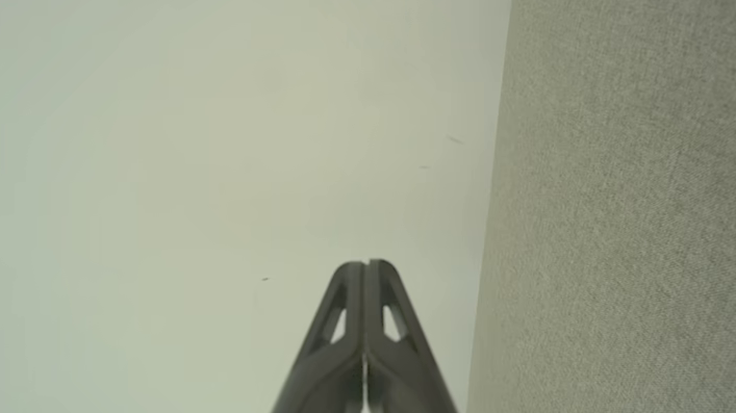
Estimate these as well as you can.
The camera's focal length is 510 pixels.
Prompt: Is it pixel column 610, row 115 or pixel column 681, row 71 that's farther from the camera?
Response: Pixel column 610, row 115

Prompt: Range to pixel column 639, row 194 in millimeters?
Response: About 220 mm

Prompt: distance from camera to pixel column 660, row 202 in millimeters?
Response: About 204 mm

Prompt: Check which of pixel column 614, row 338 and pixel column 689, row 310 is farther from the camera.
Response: Pixel column 614, row 338

